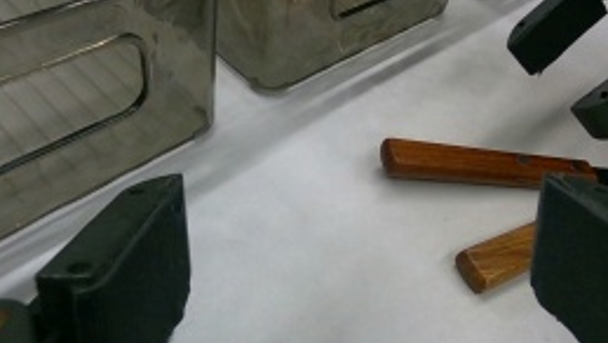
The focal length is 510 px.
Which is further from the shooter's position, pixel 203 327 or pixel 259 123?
pixel 259 123

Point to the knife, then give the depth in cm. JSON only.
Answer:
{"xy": [482, 165], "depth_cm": 21.1}

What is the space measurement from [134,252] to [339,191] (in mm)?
136

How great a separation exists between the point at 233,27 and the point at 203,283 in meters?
0.12

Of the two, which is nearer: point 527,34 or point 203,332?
point 203,332

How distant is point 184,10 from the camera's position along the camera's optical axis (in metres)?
0.17

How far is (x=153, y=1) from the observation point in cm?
15.4

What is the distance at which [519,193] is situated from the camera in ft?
0.72

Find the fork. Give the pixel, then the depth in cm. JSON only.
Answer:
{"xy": [498, 252], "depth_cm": 18.5}

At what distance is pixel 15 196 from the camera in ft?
0.53

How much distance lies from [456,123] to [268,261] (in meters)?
0.12

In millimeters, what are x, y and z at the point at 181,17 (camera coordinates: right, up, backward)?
(-40, 50, -167)

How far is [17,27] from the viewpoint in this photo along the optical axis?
12.8 centimetres

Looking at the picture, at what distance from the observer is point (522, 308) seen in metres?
0.18

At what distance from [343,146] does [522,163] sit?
0.253ft

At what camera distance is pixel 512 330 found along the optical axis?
17.5cm

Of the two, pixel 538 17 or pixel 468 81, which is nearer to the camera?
pixel 538 17

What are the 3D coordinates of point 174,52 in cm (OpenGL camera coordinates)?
(-4.4, 4.0, -17.5)

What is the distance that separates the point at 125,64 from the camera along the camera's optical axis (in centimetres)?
17.0
